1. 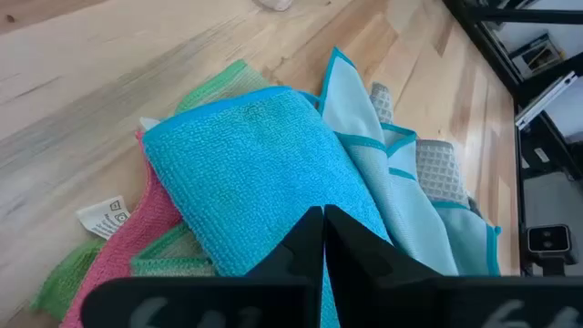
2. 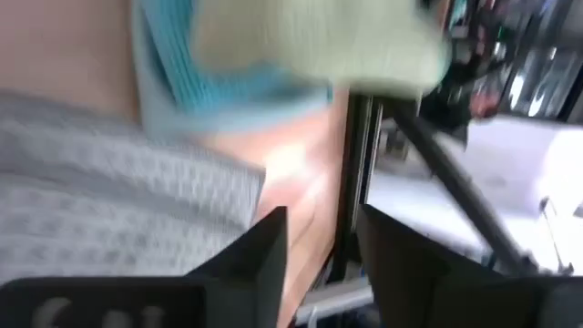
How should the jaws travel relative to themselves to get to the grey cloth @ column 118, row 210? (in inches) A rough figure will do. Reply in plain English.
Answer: 3 in to the left, 0 in up and 0 in back in the gripper frame.
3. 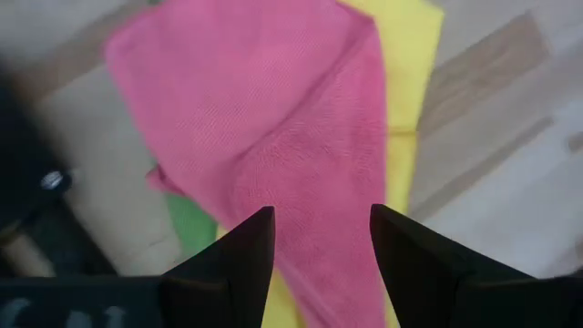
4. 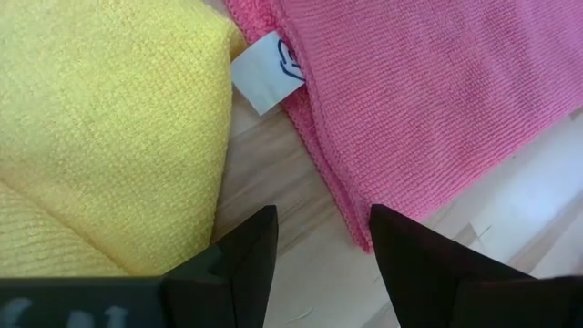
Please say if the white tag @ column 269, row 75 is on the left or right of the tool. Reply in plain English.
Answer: Looks like left.
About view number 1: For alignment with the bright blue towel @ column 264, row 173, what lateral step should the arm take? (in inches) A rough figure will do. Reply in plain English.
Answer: That's 1 in to the left.
